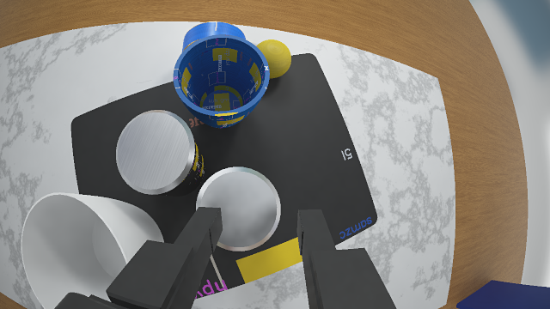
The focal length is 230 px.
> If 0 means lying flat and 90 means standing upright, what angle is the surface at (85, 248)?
82°
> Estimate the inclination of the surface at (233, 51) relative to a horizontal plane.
83°
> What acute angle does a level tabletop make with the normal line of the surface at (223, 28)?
74°
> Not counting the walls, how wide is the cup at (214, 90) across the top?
9 centimeters
